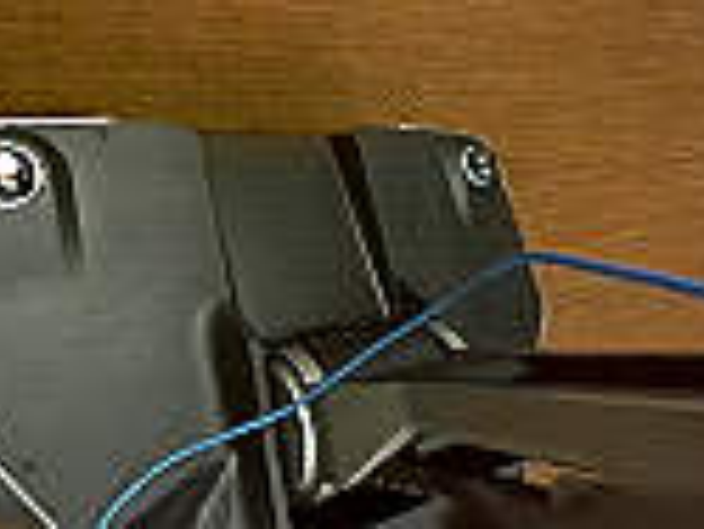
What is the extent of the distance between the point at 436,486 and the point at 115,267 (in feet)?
1.023

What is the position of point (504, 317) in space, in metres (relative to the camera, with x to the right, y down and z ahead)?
(0.187, 0.066, 0.657)

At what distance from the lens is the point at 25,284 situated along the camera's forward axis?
1.300 feet

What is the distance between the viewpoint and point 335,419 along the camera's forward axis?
37.6 centimetres

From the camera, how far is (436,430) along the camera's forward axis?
0.313 meters

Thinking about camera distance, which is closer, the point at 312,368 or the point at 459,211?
the point at 312,368

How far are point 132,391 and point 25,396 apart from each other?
0.258ft

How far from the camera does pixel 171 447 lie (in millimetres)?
415

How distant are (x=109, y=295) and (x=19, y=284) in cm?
6.9

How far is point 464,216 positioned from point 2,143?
507 mm

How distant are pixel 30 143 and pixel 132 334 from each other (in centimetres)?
18.5

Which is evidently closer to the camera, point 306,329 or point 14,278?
point 14,278

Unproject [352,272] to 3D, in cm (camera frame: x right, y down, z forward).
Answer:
(-0.1, 0.9, 59.1)

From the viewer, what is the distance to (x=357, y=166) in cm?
61.1

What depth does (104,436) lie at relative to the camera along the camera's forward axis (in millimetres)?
397

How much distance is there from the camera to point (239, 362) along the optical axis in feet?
1.443

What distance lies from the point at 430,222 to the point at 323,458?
0.338 m

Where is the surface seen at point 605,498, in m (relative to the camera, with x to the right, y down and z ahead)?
(0.102, 0.095, 0.218)

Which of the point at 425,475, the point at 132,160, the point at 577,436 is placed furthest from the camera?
the point at 132,160

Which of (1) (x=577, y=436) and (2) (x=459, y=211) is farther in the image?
(2) (x=459, y=211)

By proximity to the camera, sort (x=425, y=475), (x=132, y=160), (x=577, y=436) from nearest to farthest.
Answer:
1. (x=577, y=436)
2. (x=425, y=475)
3. (x=132, y=160)

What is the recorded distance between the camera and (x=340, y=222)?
609 millimetres

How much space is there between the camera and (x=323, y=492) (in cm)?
39.8
